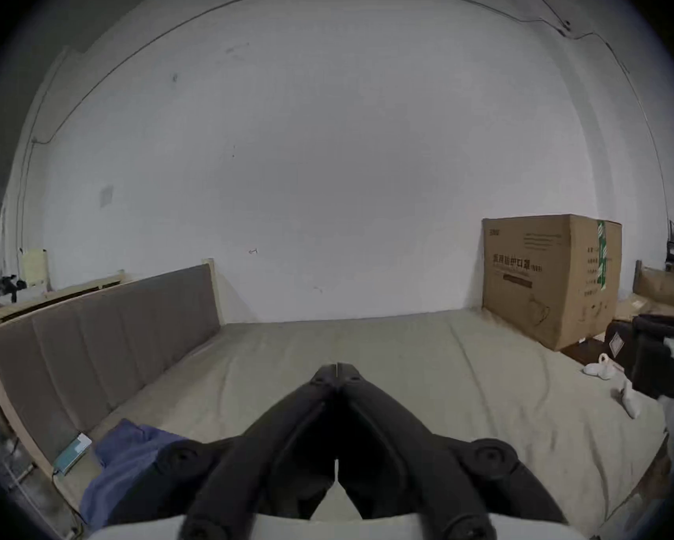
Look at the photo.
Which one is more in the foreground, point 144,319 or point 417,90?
point 144,319
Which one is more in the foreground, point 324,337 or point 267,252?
point 324,337
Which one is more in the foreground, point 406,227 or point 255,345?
point 255,345
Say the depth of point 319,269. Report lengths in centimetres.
111.3
